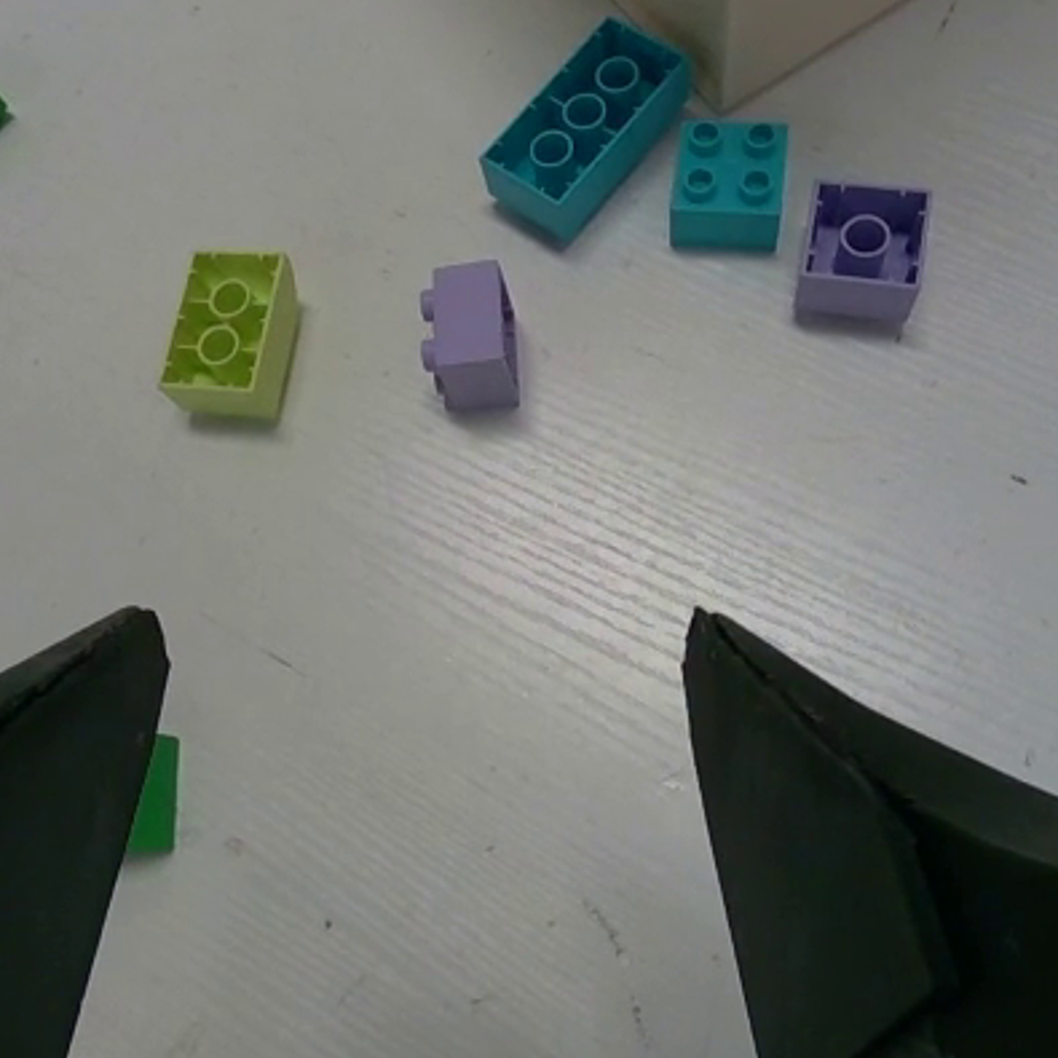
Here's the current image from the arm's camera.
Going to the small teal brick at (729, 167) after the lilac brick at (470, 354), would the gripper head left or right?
Right
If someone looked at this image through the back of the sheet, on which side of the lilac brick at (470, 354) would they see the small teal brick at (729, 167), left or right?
Left
